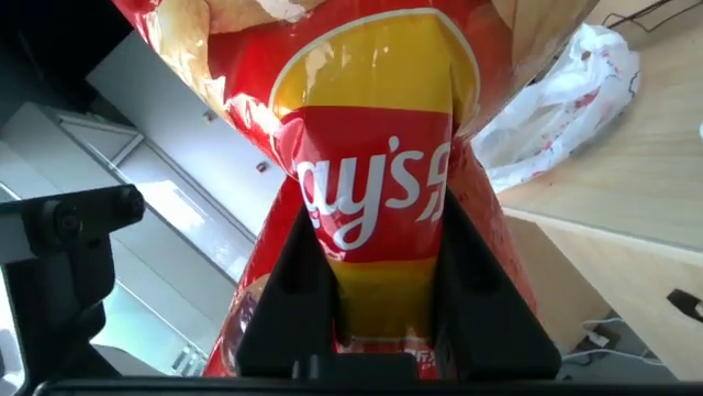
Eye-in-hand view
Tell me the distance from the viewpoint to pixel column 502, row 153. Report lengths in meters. Approx. 0.663 m.
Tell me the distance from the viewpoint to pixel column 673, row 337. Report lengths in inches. Approx. 16.9 in.
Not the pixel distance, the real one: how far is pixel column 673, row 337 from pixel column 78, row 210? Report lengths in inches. Approx. 23.8 in.
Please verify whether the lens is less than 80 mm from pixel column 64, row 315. No.
